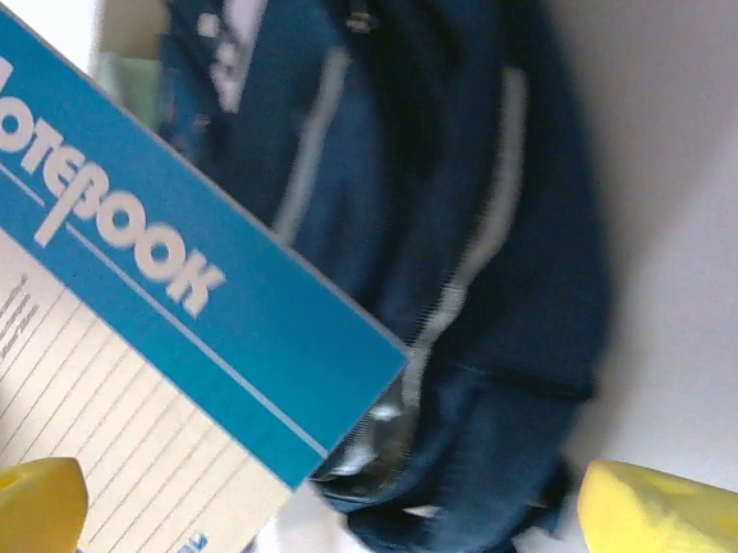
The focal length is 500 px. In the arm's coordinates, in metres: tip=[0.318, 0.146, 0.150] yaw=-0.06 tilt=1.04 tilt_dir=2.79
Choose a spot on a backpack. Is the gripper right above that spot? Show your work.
Backpack: at (470, 252)
Where the gripper would land: (692, 359)
Gap right in the picture ≈ -0.039 m
Gap up in the picture ≈ 0.035 m
Picture right, in the arm's axes = (cos(yaw), sin(yaw)) = (cos(-0.06), sin(-0.06)) = (0.998, -0.060)
Picture up, in the arm's axes = (-sin(yaw), cos(yaw)) = (0.060, 0.998)
Move = gap right × picture right + gap up × picture up = -0.039 × (0.998, -0.060) + 0.035 × (0.060, 0.998) = (-0.037, 0.037) m
Target = tip + move = (0.318, 0.146) + (-0.037, 0.037) = (0.281, 0.183) m
Distance to move = √((-0.037)² + 0.037²) = 0.052 m
Lined up (within 0.02 m)? 0.052 ≥ 0.02, so no
